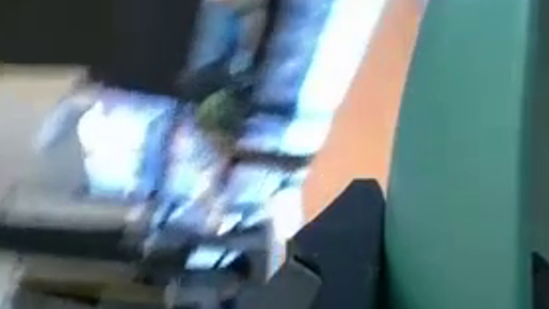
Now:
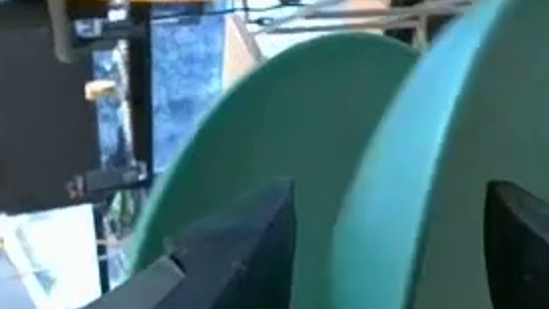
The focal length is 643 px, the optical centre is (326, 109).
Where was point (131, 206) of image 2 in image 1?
[224, 109]
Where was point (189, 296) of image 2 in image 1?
on the gripper
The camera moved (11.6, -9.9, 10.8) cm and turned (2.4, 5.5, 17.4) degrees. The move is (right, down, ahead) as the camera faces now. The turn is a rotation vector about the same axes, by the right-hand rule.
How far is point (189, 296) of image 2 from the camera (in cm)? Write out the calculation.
Match in image 1: it moves with the camera, so can't triangulate
Estimated depth ≈ 6.7 cm
